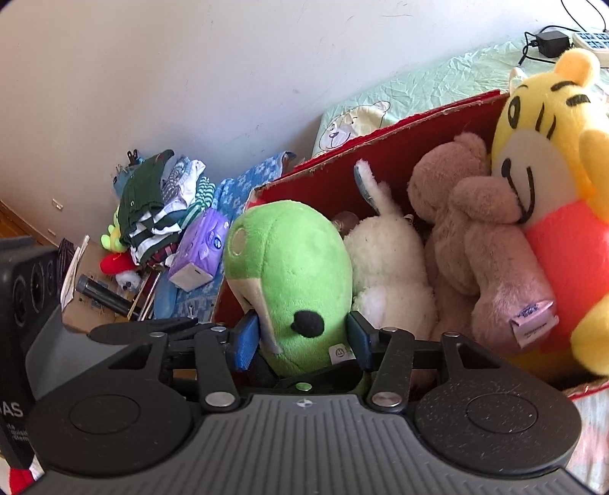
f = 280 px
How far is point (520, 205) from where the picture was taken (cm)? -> Roughly 11.2cm from the viewpoint.
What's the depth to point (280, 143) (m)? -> 0.698m.
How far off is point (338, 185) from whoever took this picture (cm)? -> It's about 23.9cm away.
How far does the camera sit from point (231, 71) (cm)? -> About 53.7cm.
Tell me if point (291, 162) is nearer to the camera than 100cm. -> yes
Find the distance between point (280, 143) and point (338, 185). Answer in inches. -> The distance is about 20.2in.
